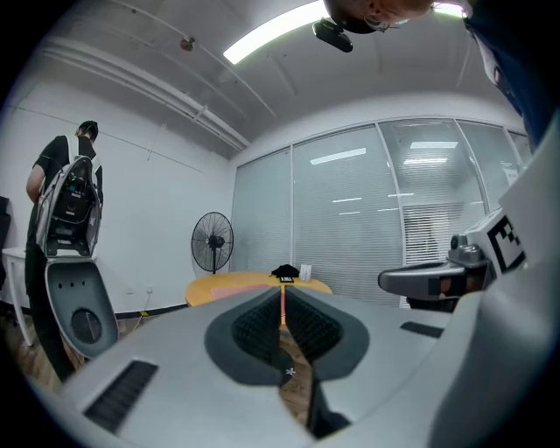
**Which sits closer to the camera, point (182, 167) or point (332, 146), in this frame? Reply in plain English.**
Comparing how far point (182, 167) and point (332, 146) are from the camera, the nearer is point (332, 146).

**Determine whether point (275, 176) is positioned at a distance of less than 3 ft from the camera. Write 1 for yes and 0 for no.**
0

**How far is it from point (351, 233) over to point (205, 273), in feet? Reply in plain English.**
Point (351, 233) and point (205, 273) are 6.4 ft apart.

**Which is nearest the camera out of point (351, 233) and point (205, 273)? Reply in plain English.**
Between point (205, 273) and point (351, 233), the nearer to the camera turns out to be point (351, 233).

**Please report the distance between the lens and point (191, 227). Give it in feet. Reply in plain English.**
Point (191, 227) sits 5.3 ft from the camera.

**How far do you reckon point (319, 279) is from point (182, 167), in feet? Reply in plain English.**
The Euclidean distance from point (319, 279) to point (182, 167) measures 7.3 ft.

